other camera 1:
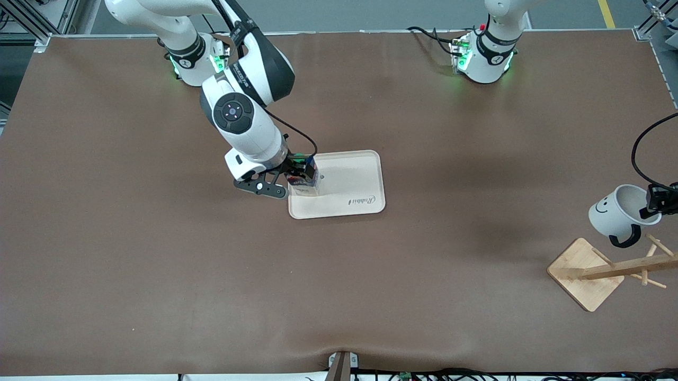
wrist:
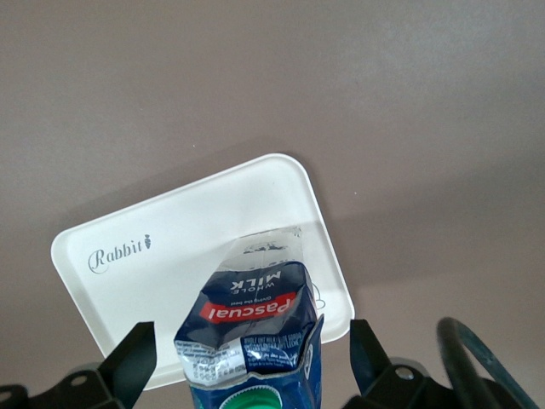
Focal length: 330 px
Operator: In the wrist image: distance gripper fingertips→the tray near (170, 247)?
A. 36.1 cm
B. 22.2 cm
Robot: B
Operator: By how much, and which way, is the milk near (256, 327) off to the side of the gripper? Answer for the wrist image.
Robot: 0.2 cm to the right
